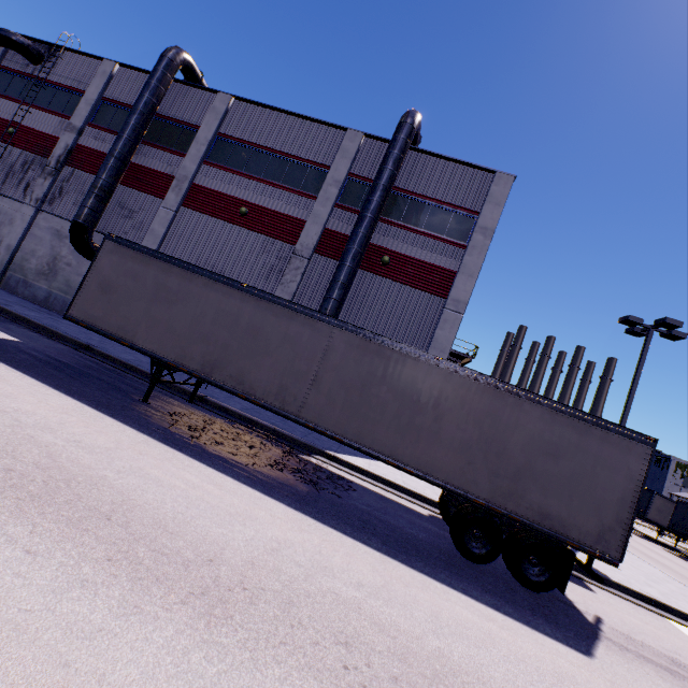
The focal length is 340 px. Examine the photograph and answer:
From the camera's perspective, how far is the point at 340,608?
4.16 m

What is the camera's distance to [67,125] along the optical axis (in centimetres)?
2055

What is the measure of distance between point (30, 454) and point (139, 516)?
1882 millimetres

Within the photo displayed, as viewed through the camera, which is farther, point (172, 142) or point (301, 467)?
point (172, 142)

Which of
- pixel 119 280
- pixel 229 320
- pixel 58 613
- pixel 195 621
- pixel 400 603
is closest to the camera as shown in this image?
pixel 58 613

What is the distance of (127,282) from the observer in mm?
9992

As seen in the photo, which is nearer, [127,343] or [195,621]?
[195,621]

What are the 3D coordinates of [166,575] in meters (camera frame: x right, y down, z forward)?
(-1.83, 2.39, 3.55)

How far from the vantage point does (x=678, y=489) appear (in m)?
75.8

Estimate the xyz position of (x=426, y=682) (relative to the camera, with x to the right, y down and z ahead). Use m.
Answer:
(0.85, 3.50, 3.56)

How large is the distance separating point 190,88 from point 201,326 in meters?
18.6

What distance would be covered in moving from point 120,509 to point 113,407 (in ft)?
14.6

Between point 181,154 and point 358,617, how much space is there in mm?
22711

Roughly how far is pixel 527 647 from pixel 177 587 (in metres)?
5.02

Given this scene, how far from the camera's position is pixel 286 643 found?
3.32 m

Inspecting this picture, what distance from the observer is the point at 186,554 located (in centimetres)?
400

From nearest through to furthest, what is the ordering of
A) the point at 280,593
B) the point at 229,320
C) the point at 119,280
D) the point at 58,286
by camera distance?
the point at 280,593 → the point at 229,320 → the point at 119,280 → the point at 58,286

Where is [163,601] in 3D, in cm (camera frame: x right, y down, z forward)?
(-169, 241, 322)

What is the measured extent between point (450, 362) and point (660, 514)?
4125cm

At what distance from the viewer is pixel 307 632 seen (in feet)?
11.7

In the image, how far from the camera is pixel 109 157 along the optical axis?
1755 cm

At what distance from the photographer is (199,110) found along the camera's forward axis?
1975 cm

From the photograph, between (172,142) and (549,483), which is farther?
(172,142)
